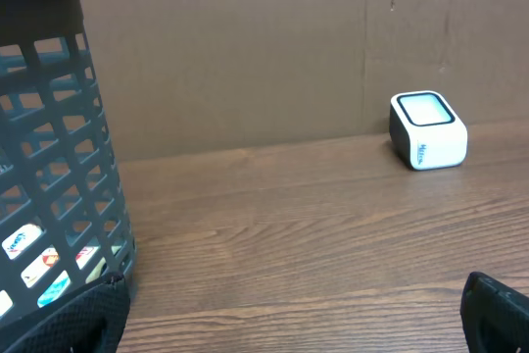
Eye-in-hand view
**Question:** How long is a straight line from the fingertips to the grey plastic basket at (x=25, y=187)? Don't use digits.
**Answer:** Eighteen centimetres.

